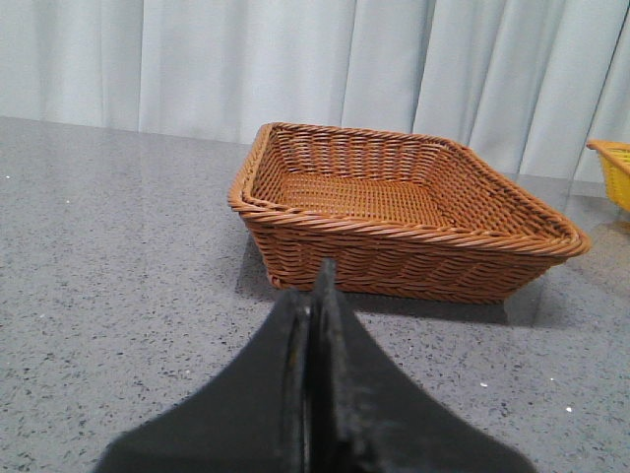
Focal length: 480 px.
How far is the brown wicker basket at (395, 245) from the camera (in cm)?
32.6
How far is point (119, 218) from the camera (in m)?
0.43
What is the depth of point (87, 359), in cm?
25.0
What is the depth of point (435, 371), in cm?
27.4
